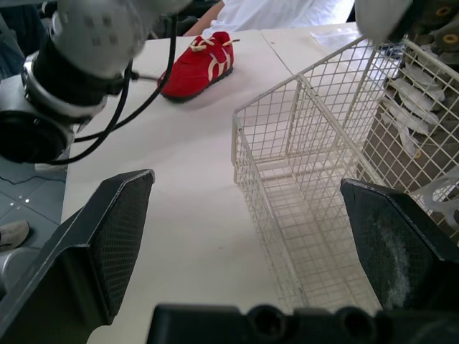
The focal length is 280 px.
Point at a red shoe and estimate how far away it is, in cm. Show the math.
Position in the image: (206, 62)
Edges: (184, 53), (213, 82)
Size in pixels = √((213 − 184)² + (82 − 53)²) = 41 px
Physical size ≈ 6.8 cm
Depth = focal length × physical size / size in pixels = 280 × 6.8 / 41 = 46.4 cm
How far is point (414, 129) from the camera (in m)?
0.24
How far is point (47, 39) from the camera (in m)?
0.20
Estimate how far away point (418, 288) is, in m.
0.06
